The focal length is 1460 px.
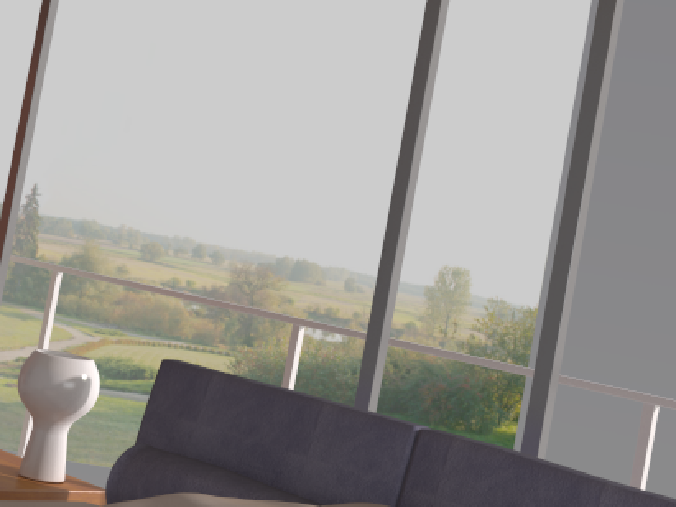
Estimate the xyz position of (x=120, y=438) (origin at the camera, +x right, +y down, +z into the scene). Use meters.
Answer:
(-3.38, 2.88, 22.63)

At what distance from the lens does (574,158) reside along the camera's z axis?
3670mm

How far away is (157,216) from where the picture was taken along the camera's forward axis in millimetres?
22661

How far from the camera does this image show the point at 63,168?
73.3 ft

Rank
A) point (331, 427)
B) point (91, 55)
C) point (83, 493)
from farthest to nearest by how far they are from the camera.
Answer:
point (91, 55)
point (83, 493)
point (331, 427)

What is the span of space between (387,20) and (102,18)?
454 cm

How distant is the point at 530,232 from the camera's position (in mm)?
23833

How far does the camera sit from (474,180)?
931 inches

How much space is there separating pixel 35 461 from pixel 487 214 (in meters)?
20.1

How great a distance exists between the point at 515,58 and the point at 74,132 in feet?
23.5

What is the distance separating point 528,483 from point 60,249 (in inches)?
781

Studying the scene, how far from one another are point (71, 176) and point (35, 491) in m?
19.0

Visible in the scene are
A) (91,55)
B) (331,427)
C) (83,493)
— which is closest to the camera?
(331,427)

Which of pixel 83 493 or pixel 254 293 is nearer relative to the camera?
pixel 83 493

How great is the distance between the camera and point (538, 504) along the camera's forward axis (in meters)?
3.08

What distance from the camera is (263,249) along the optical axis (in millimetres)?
23001

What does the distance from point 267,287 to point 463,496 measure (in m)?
19.9

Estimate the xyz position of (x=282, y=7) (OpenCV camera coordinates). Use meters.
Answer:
(-0.88, -3.89, 22.97)

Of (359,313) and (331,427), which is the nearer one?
(331,427)

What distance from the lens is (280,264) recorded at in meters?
23.1

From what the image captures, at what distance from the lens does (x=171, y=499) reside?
304 cm

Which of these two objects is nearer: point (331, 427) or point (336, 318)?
point (331, 427)

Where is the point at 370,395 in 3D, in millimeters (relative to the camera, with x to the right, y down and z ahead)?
(84, 376, 3919)
